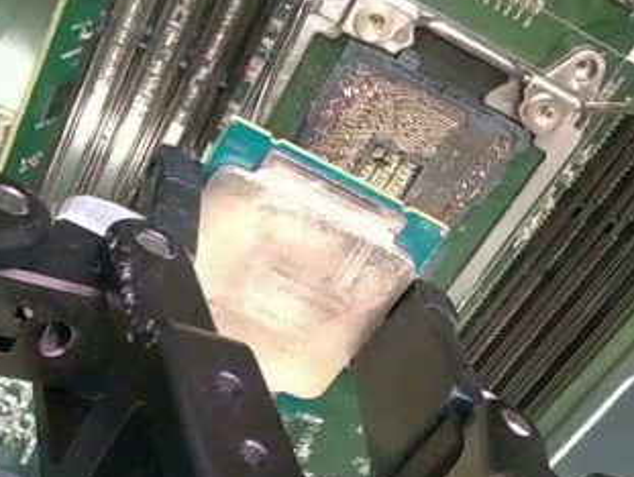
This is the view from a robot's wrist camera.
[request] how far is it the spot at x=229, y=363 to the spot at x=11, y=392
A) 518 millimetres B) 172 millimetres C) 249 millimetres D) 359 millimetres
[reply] B
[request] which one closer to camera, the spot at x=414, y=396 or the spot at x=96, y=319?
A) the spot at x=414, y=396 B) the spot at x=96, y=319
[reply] B
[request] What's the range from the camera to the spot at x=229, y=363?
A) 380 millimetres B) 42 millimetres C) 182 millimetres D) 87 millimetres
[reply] D
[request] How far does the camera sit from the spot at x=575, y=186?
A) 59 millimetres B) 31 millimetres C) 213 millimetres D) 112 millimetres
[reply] C
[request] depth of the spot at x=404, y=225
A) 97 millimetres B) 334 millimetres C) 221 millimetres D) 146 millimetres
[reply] D
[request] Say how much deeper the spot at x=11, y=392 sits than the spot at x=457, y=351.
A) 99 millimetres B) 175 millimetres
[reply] A
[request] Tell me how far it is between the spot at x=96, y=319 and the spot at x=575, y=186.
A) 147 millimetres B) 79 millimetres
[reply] A
